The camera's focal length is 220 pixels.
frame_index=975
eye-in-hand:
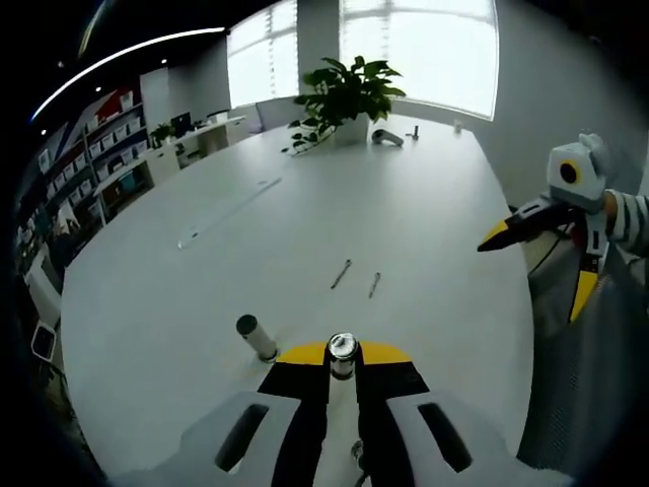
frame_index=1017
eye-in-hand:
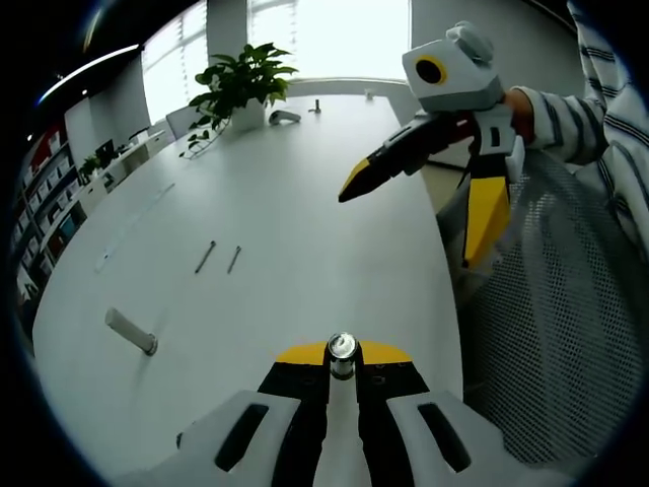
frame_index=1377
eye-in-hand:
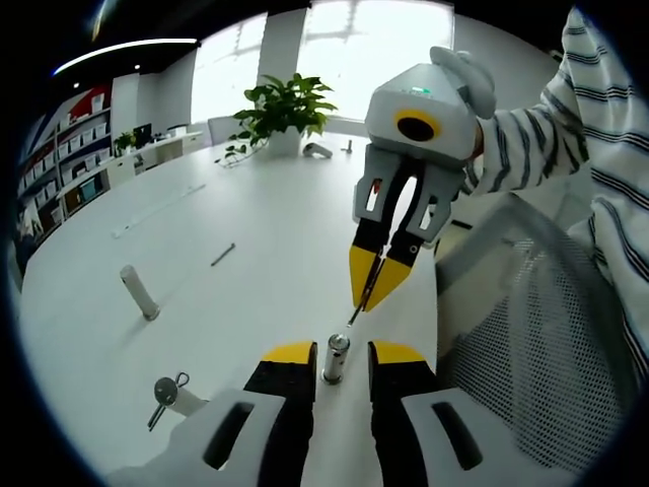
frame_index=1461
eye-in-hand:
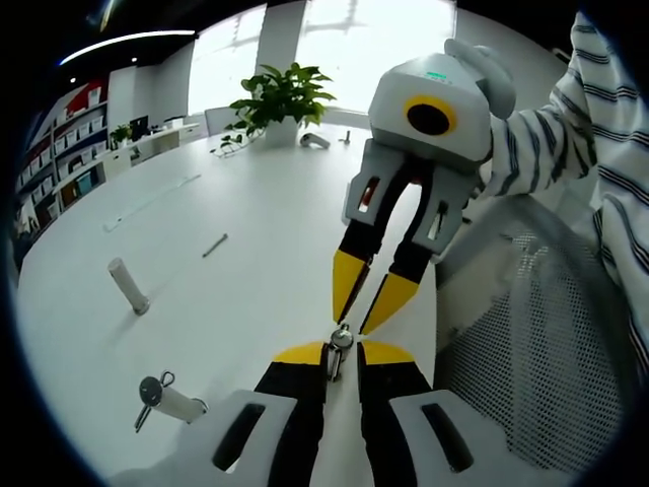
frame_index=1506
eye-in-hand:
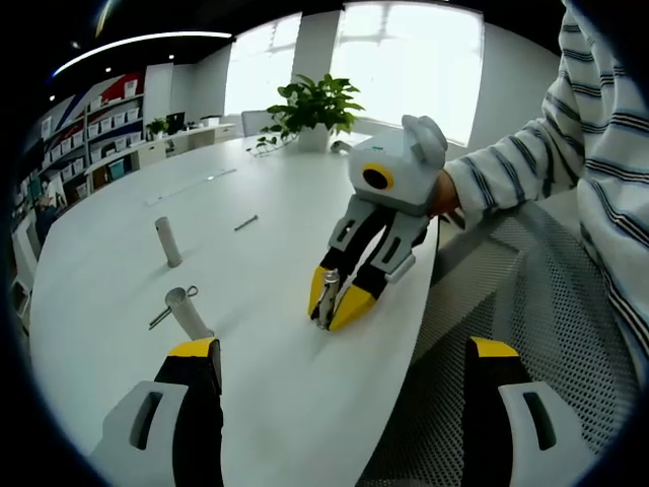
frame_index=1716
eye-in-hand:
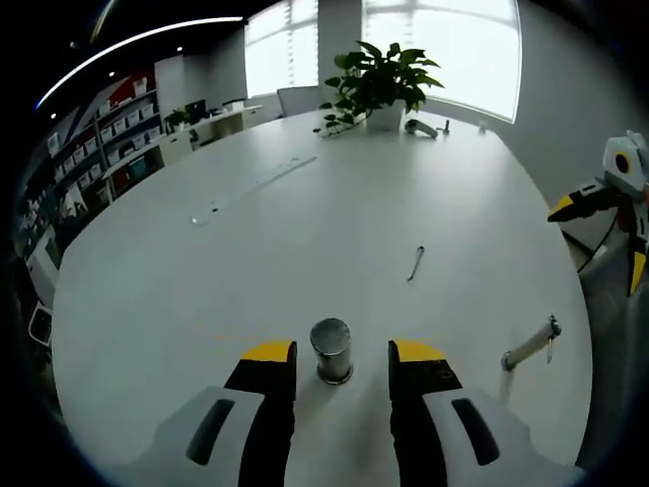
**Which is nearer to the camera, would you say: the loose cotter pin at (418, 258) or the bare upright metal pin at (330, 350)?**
The bare upright metal pin is nearer.

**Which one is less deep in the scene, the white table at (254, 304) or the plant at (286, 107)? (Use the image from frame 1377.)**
The white table is the nearer one.

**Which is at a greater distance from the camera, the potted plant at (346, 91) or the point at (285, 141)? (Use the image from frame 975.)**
Looks like the point at (285, 141).

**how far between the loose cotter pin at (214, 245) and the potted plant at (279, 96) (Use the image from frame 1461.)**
Straight line: 27.2 in.

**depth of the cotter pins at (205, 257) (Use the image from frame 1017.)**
Roughly 9.1 in from the viewpoint.

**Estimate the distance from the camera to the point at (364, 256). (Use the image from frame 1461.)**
5.3 in, roughly.

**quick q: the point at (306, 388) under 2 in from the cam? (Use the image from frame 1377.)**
No

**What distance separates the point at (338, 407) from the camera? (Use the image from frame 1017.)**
Somewhere near 5.0 in.

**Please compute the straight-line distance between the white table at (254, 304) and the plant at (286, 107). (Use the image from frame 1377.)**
approx 30.2 in

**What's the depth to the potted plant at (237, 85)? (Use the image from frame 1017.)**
21.0 in or so.

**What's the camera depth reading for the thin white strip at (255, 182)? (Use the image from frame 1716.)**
It's roughly 14.4 in from the lens.

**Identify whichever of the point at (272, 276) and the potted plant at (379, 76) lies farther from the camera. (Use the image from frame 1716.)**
My answer is the potted plant at (379, 76).

